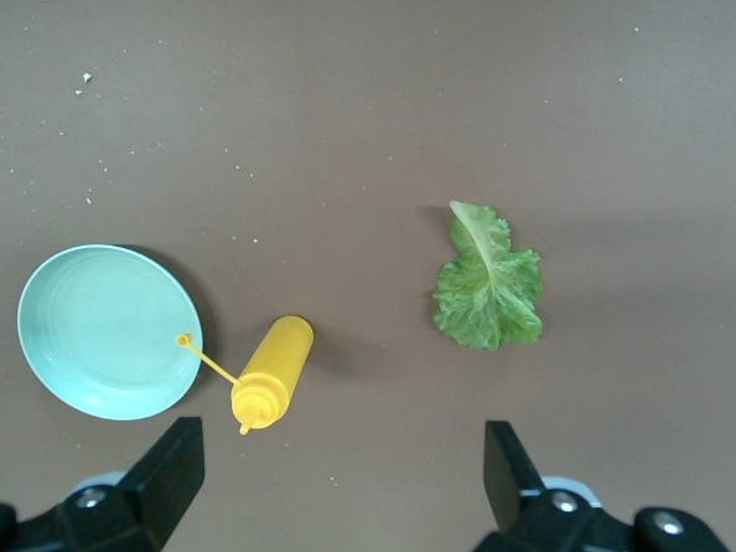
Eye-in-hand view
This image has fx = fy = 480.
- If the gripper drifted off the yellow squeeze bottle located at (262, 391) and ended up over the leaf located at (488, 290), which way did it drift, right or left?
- Right
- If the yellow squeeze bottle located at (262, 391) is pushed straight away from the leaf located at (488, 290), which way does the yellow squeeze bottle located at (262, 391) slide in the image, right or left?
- Left
